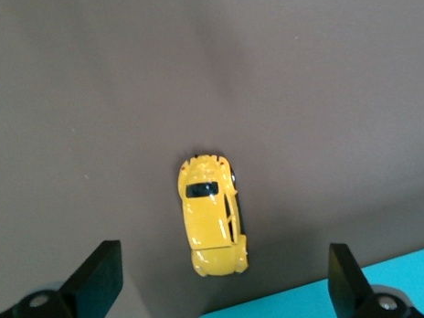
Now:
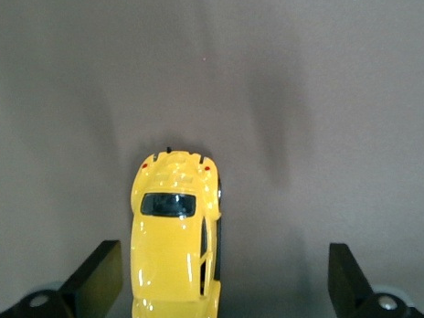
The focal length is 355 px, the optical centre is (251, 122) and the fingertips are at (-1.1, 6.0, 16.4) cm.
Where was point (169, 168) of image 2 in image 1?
[198, 167]
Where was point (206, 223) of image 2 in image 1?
[227, 197]
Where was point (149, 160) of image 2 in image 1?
[185, 164]
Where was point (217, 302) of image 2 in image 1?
[245, 248]
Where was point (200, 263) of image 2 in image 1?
[227, 223]
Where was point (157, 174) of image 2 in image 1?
[192, 172]
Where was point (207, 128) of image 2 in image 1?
[218, 137]
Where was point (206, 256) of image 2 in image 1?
[231, 217]
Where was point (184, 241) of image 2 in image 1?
[215, 211]
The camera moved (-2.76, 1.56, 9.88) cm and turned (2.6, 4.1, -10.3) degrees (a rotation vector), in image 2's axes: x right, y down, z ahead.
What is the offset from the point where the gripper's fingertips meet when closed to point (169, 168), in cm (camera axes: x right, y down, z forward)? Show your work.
Match in image 1: (198, 167)
Lens distortion: small
Corrected for the turn = (198, 167) rotated by (-2.6, -4.1, 10.3) degrees = (163, 171)
Disparity in x = 163 − 169 = -6 px, too small to triangulate
Depth by eye ≈ 17.7 cm
Right of the camera = (x − centre x) × depth / focal length = (169 − 251) × 17.7 / 355 = -4.1 cm
Down from the camera = (y − centre y) × depth / focal length = (168 − 122) × 17.7 / 355 = 2.3 cm
From the fingertips = (right, down, depth) − fingertips = (-4.1, 2.3, 17.7) − (-1.1, 6.0, 16.4) = (-3.0, -3.7, 1.3) cm
Between the fingers? no
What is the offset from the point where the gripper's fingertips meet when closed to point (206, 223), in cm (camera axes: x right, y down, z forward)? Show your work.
Match in image 1: (227, 197)
Lens distortion: small
Corrected for the turn = (227, 197) rotated by (-2.6, -4.1, 10.3) degrees = (186, 207)
Disparity in x = 186 − 206 = -20 px
Pixels from centre = 186 − 251 = -65 px
Depth = (focal length × move right − pixels from centre × move ahead) / disparity = (355 × (-2.76) − (-65) × 9.88) / (-20) = (-979.8 − (-642.2)) / (-20) = -337.6 / (-20) = 16.9 cm
Right of the camera = (x − centre x) × depth / focal length = (206 − 251) × 16.9 / 355 = -2.1 cm
Down from the camera = (y − centre y) × depth / focal length = (223 − 122) × 16.9 / 355 = 4.8 cm
From the fingertips = (right, down, depth) − fingertips = (-2.1, 4.8, 16.9) − (-1.1, 6.0, 16.4) = (-1.0, -1.2, 0.5) cm
Between the fingers? maybe
